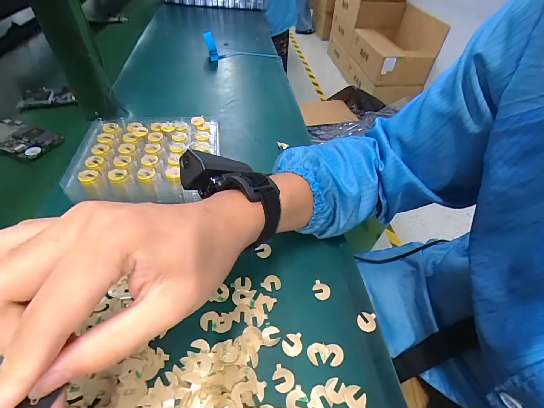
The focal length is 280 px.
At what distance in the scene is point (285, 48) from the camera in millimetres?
2076

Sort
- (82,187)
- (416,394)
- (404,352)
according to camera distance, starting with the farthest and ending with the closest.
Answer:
(416,394), (404,352), (82,187)

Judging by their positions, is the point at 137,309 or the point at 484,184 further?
the point at 484,184

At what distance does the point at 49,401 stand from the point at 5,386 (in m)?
0.030

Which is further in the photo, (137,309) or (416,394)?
(416,394)

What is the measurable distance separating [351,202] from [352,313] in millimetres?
109

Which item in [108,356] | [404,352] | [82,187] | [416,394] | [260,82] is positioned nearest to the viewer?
[108,356]

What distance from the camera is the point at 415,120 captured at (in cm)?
28.9

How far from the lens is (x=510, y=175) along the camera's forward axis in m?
0.221

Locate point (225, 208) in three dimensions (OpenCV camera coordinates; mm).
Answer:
(-34, 3, 201)

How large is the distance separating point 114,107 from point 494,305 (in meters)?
0.545

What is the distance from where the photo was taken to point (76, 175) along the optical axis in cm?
31.7

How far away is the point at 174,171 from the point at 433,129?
10.99 inches

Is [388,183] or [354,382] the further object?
[388,183]

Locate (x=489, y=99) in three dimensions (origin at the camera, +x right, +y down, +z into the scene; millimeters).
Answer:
(172, -83, 219)

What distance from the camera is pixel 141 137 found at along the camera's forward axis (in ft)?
1.207

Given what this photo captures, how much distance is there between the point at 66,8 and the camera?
1.098ft

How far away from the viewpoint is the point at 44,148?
40.9 centimetres

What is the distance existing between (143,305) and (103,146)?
11.09 inches

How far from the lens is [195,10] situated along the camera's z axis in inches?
35.88

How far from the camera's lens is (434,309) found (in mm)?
394

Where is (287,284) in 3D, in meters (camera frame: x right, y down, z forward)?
(0.016, 0.082, 0.282)

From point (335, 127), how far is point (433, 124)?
18.37 inches
